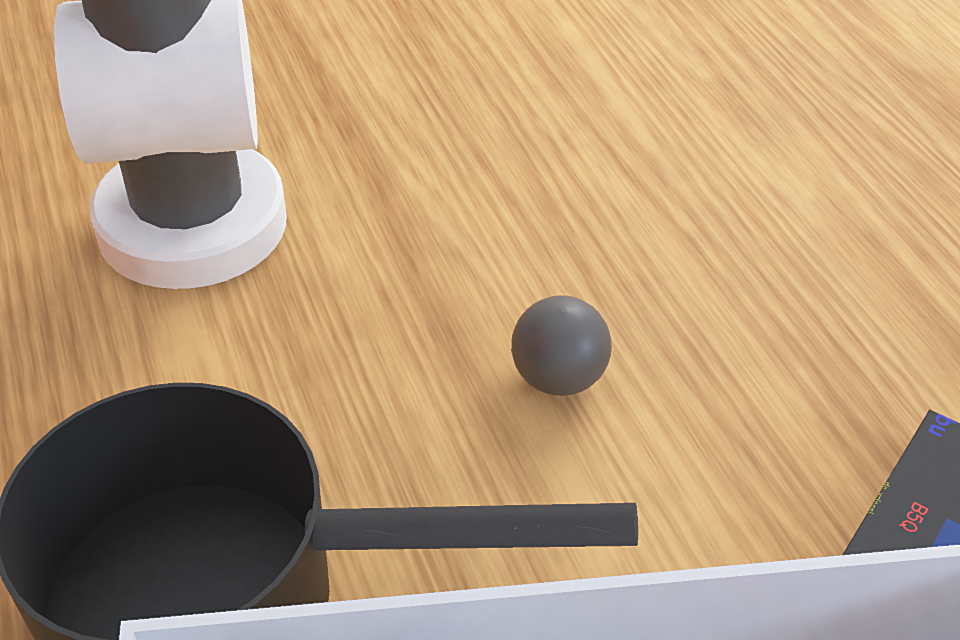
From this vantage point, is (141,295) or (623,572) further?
(141,295)

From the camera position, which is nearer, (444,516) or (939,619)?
(939,619)

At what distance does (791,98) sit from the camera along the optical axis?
3.528 ft

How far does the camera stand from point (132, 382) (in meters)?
0.840

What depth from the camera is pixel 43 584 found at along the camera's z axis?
27.87 inches

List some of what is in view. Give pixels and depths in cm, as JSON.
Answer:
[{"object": "pot", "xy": [215, 515], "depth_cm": 75.9}]

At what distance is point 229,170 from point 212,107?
0.086 meters

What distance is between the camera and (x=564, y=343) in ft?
2.583

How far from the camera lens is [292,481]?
0.730 metres

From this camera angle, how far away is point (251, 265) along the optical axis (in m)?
0.912

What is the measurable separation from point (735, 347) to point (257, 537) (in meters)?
0.354

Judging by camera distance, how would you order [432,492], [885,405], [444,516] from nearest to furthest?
1. [444,516]
2. [432,492]
3. [885,405]

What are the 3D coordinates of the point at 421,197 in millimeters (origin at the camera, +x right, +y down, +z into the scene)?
(-46, -97, 979)

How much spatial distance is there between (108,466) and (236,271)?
0.215 meters

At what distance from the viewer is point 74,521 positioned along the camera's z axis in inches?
28.83

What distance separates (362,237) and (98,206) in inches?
7.72

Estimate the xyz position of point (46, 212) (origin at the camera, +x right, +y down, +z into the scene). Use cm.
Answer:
(-33.8, -8.4, 96.3)

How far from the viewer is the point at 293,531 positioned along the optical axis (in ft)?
2.464
